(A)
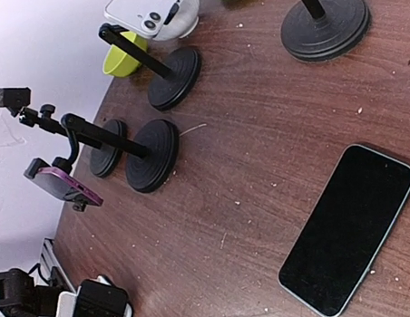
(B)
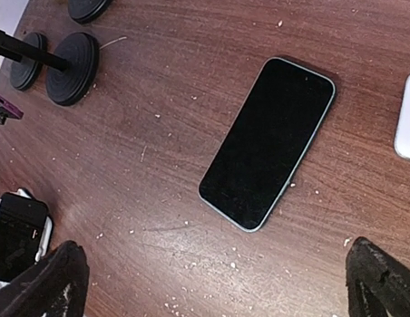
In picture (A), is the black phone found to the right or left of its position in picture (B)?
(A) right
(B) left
(A)

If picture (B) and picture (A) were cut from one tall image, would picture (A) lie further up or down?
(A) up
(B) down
(A)

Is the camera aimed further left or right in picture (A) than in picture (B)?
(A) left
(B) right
(A)

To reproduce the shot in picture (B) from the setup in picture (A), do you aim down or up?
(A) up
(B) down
(B)

